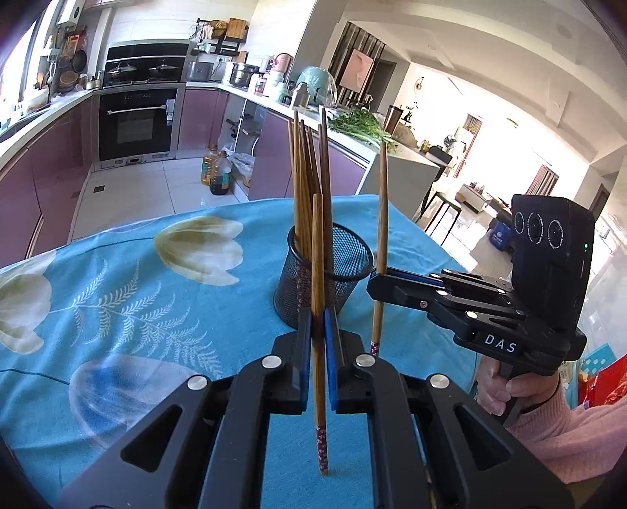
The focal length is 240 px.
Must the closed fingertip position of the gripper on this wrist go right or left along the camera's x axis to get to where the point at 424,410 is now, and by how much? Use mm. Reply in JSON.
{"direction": "right", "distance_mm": 36}

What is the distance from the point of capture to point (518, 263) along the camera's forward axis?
5.84 inches

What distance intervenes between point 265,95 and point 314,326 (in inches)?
75.31

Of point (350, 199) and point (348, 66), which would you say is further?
point (348, 66)

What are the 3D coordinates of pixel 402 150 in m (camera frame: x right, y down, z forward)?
(0.431, -0.509, 1.076)

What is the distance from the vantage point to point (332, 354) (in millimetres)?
84

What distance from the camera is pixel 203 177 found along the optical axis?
5.777 feet

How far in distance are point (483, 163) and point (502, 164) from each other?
508 mm

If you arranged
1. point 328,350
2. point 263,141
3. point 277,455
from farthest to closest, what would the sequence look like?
point 263,141 → point 277,455 → point 328,350

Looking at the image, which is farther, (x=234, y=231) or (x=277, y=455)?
(x=234, y=231)

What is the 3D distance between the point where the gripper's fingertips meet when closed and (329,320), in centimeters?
2.4

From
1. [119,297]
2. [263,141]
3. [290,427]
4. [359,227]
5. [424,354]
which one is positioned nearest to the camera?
[290,427]

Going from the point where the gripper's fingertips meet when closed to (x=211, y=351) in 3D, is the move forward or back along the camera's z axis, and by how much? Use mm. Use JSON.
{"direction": "forward", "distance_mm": 77}

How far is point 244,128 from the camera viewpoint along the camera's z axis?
156.0 centimetres

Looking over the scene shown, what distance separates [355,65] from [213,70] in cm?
230.1

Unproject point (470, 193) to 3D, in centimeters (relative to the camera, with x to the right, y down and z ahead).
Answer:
(313.5, -119.9, 408.7)

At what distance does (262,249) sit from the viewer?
34.1 centimetres

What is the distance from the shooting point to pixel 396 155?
0.873m

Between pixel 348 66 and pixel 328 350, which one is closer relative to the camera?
pixel 328 350

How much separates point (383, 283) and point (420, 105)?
541.0cm

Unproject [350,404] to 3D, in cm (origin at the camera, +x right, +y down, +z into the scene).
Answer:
(1.1, 4.9, 6.6)

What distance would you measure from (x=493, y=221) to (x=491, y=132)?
258.7 centimetres

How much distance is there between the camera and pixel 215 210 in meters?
0.350

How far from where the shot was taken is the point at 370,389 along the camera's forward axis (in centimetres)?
6.7

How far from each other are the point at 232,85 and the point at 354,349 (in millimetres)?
2352

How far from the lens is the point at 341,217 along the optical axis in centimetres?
47.7

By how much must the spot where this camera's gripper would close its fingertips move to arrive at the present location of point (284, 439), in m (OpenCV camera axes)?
(-0.028, 0.129, 0.033)
